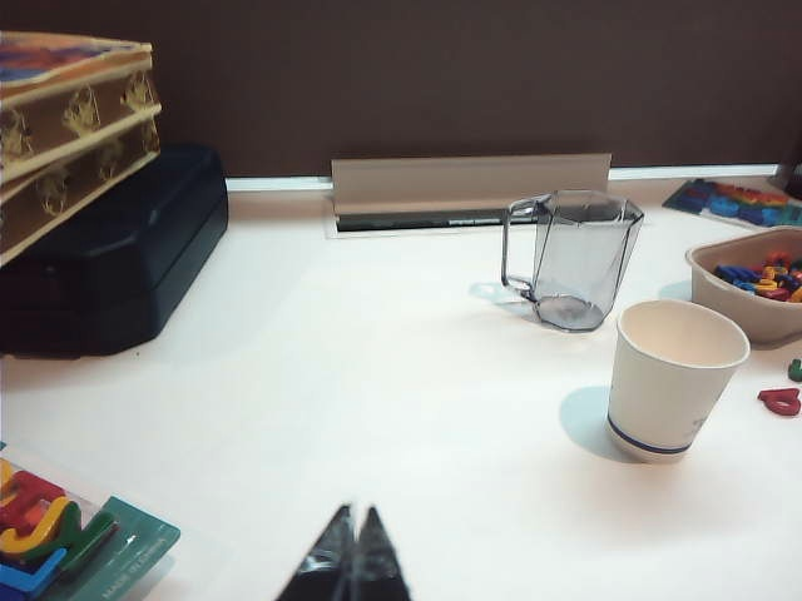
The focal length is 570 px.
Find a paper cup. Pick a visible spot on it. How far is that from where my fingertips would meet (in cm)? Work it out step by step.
Where the fingertips would meet: at (355, 530), depth ≈ 9.5 cm
Paper cup: at (681, 351), depth ≈ 37.7 cm
Forward = object depth - fingertip depth = 37.7 - 9.5 = 28.2 cm
Right of the fingertips ≈ 18.7 cm
Down from the fingertips ≈ -0.6 cm
Total distance = √(forward² + right² + down²) = √(28.2² + 18.7² + (-0.6)²) = 33.8 cm
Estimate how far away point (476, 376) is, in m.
0.434
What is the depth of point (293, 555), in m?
0.301
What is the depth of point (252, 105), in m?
0.678
